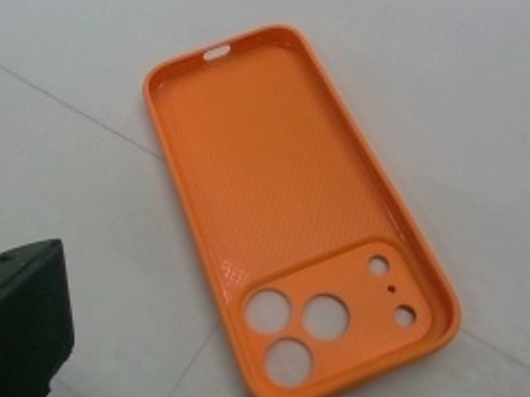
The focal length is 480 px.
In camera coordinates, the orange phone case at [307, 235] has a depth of 18.3 centimetres.
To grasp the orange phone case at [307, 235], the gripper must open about 7.7 centimetres.
